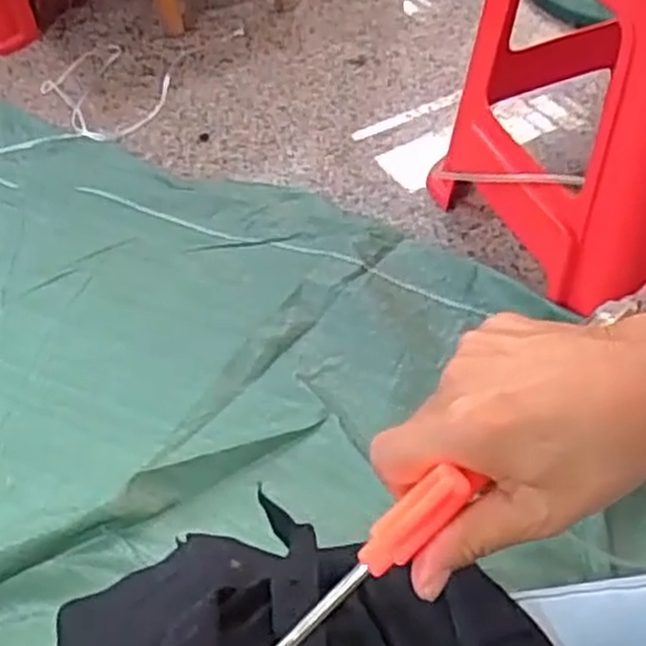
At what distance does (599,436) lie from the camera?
0.300 metres

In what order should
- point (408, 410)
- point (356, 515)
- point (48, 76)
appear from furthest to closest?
1. point (48, 76)
2. point (408, 410)
3. point (356, 515)

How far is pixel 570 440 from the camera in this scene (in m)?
0.300

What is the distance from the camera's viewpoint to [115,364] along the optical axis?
102.7cm

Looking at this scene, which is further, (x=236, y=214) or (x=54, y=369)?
(x=236, y=214)

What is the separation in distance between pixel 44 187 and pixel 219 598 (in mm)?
953

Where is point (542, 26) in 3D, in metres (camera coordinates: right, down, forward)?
(0.390, -0.533, 1.386)

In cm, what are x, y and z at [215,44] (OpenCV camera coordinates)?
(-20.1, -52.1, 142.1)

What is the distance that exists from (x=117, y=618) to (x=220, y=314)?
63.2 centimetres

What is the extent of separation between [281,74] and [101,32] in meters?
0.394

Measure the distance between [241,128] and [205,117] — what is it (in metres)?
0.074

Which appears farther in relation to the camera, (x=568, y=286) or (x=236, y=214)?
(x=236, y=214)

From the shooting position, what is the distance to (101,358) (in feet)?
3.401

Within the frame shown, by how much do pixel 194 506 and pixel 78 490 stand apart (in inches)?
5.58

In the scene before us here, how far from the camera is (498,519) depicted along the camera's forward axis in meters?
0.315

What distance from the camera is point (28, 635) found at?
812 millimetres

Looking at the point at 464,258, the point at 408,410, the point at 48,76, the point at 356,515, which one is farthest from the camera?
the point at 48,76

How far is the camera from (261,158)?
4.030ft

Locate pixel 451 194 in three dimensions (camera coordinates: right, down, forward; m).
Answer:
(0.185, -0.190, 1.138)

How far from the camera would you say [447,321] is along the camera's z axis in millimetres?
1024

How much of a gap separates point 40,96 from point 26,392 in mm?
631

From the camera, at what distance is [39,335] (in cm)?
106.7
